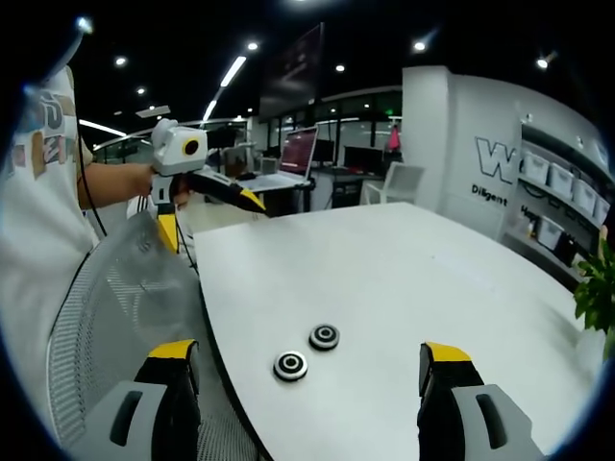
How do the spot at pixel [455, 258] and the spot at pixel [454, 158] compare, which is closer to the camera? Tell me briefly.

The spot at pixel [455, 258], it seems.

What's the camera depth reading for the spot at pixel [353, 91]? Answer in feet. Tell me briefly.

Estimated at 9.2 ft.

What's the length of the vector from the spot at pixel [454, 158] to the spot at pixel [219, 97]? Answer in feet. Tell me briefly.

I'd say 13.9 ft.

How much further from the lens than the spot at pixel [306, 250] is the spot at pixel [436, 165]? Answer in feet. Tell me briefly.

4.3 ft more distance.

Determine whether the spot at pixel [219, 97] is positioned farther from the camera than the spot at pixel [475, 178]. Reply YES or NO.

YES

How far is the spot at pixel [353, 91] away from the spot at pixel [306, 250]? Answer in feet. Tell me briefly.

Roughly 11.9 ft in a straight line.

